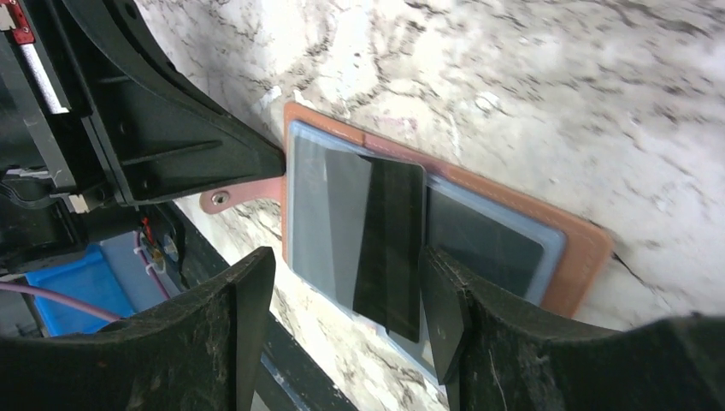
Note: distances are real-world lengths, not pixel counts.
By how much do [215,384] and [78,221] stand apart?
0.374 meters

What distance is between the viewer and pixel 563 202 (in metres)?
0.119

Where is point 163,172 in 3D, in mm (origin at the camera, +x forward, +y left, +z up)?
(199, 109, 19)

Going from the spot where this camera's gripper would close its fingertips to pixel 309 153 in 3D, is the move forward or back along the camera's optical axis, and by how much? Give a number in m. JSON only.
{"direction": "forward", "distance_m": 0.039}

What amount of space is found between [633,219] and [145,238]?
0.498 metres

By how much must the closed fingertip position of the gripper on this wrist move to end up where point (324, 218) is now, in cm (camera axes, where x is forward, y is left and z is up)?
(4.5, 1.5, 1.3)

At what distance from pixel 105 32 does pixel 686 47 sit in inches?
8.44

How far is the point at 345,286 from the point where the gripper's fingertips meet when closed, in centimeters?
5.3

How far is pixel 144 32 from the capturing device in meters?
0.196

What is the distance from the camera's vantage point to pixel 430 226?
0.153 meters

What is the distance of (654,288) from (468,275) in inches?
2.21

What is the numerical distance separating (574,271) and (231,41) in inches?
8.27

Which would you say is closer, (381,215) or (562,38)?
(562,38)

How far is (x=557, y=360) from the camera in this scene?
4.8 centimetres

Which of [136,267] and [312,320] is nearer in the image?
[312,320]

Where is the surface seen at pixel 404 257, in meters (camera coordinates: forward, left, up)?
(0.163, -0.017, -0.022)

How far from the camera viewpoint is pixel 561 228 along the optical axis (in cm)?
12.1

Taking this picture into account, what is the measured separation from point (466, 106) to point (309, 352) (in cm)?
21.0

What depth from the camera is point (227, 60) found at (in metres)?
0.222

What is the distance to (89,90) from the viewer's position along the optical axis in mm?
168

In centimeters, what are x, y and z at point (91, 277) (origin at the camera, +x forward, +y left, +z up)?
(67.1, 50.3, -12.8)

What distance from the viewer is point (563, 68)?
0.107 m

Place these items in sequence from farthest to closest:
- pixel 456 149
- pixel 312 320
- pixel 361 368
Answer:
pixel 312 320 > pixel 361 368 > pixel 456 149

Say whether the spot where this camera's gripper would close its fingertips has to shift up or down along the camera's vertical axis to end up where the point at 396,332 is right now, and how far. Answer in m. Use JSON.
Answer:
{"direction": "down", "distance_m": 0.043}

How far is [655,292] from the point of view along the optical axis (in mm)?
109

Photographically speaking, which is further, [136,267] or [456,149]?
[136,267]

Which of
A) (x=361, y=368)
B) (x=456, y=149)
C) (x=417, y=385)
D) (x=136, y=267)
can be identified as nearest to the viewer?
(x=456, y=149)
